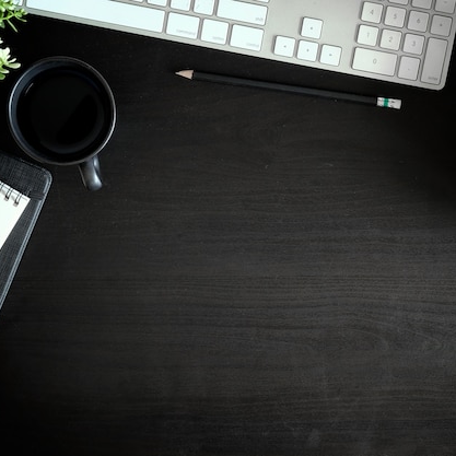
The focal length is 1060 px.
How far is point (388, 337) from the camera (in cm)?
89.9
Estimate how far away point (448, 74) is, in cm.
86.4
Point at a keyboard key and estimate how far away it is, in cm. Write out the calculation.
Position in the image: (434, 61)
Edge pixels: (430, 83), (437, 38)
Apparent size = sqrt((437 - 430)**2 + (83 - 38)**2) = 46 px
Actual size ~ 3.7 cm
Depth = focal length * actual size / apparent size = 1060 * 3.7 / 46 = 85.3 cm
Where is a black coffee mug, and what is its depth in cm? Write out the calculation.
Position in the image: (62, 115)
Edge pixels: (37, 61), (98, 188)
Apparent size = sqrt((98 - 37)**2 + (188 - 61)**2) = 141 px
Actual size ~ 11.2 cm
Depth = focal length * actual size / apparent size = 1060 * 11.2 / 141 = 84.2 cm
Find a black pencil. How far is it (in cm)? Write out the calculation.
Position in the image: (292, 90)
Edge pixels: (176, 72), (399, 105)
Apparent size = sqrt((399 - 176)**2 + (105 - 72)**2) = 225 px
Actual size ~ 18.3 cm
Depth = focal length * actual size / apparent size = 1060 * 18.3 / 225 = 86.2 cm
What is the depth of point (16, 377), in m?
0.880
